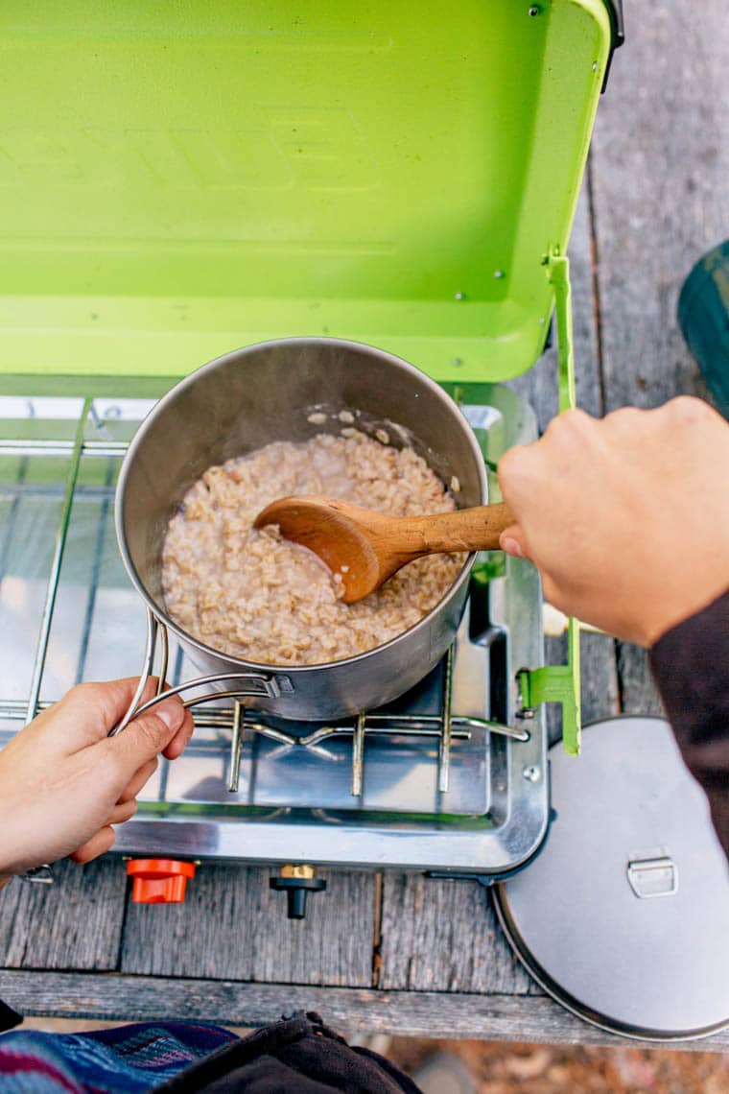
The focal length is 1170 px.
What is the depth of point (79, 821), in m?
0.492
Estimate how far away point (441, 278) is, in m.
0.636
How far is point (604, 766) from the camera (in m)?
0.653
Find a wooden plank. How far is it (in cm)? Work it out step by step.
Position in the image: (255, 931)
Endpoints: (124, 933), (373, 929)
Span in pixels = sqrt((373 - 124)^2 + (933 - 929)^2) = 249 px
Actual span: about 14.0 cm
Depth = focal length * actual span / span in pixels = 1170 * 14.0 / 249 = 65.8 cm
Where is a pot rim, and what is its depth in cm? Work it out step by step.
Position in the image: (212, 368)
Endpoints: (127, 572), (468, 424)
Span in pixels = sqrt((468 - 127)^2 + (572 - 424)^2) = 372 px
Actual span: about 17.1 cm
Depth = focal length * actual span / span in pixels = 1170 * 17.1 / 372 = 53.8 cm
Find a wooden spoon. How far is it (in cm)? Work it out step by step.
Position in the image: (378, 537)
Endpoints: (253, 524), (514, 522)
Span in pixels = sqrt((514 - 253)^2 + (524 - 522)^2) = 261 px
Actual span: about 12.2 cm
Depth = focal length * actual span / span in pixels = 1170 * 12.2 / 261 = 54.7 cm
